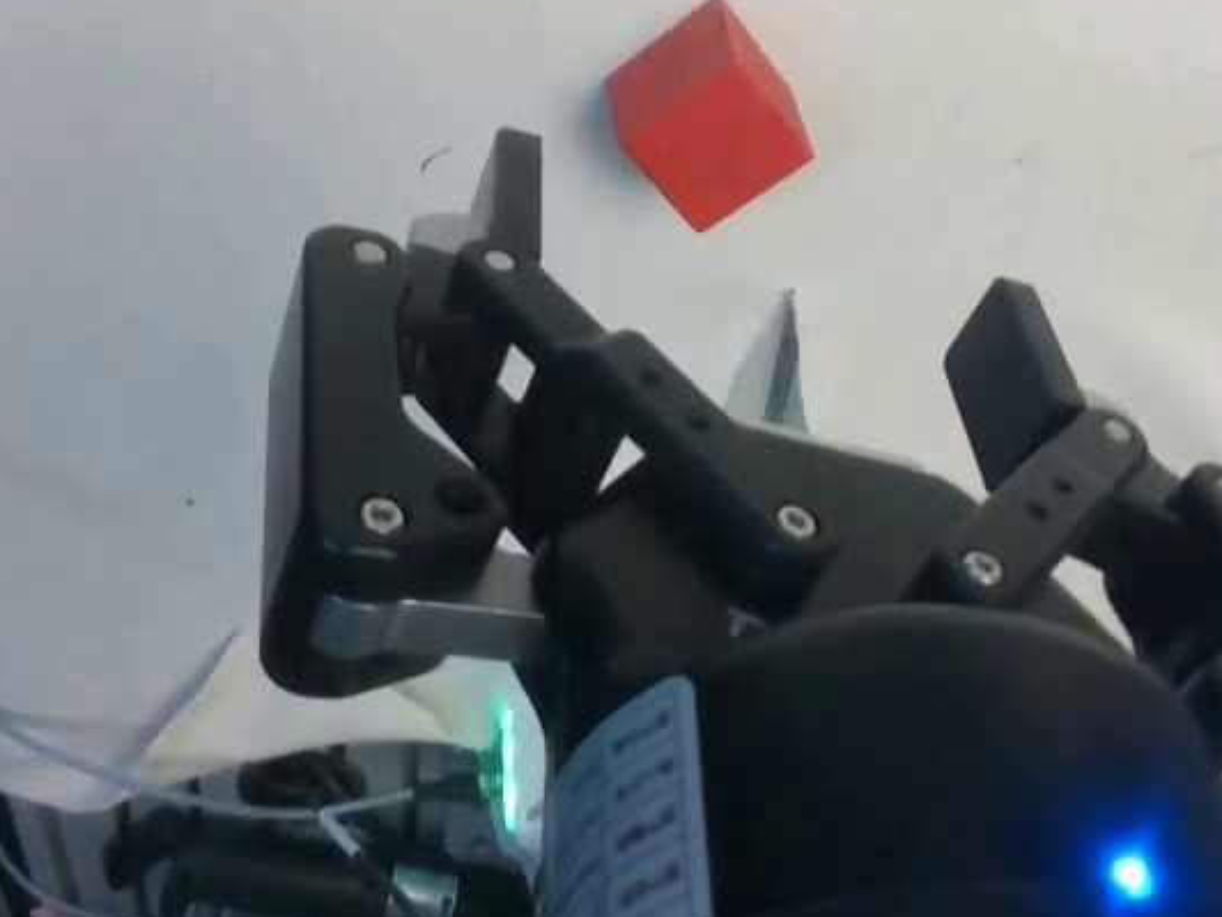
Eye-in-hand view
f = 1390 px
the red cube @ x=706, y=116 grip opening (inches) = 2.3
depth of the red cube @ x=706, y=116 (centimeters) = 46.6
